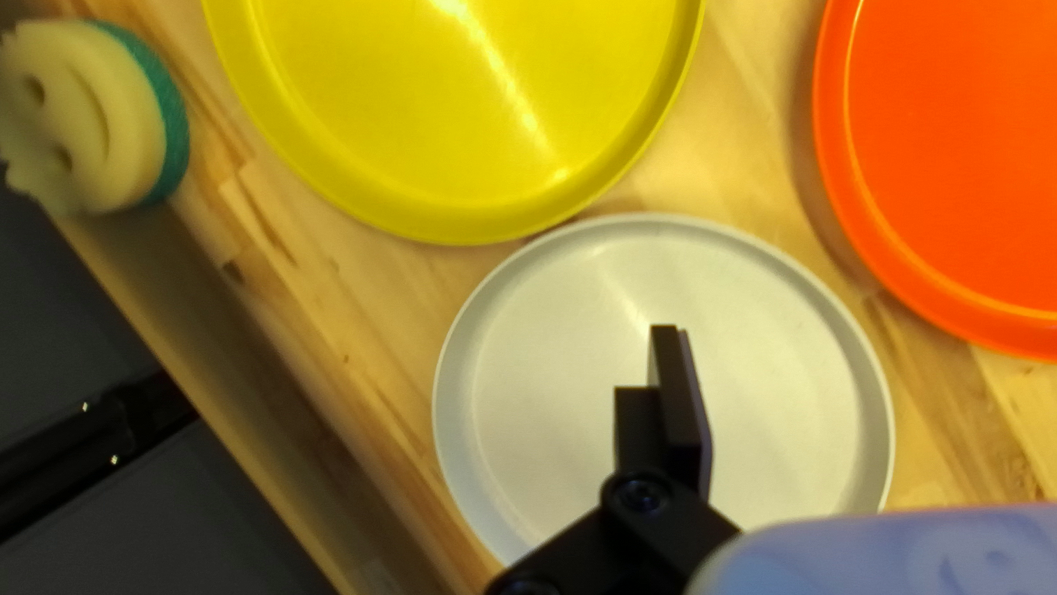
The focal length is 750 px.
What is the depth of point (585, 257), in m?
0.40
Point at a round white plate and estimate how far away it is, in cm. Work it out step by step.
Position in the image: (550, 368)
Edges: (432, 408), (871, 345)
Size in the image = sqrt((871 - 432)^2 + (408 - 345)^2) = 443 px
Real size ≈ 23.8 cm
Distance = focal length * real size / size in the image = 750 * 23.8 / 443 = 40.3 cm
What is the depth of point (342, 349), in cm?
45.5
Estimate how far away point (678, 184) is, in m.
0.37
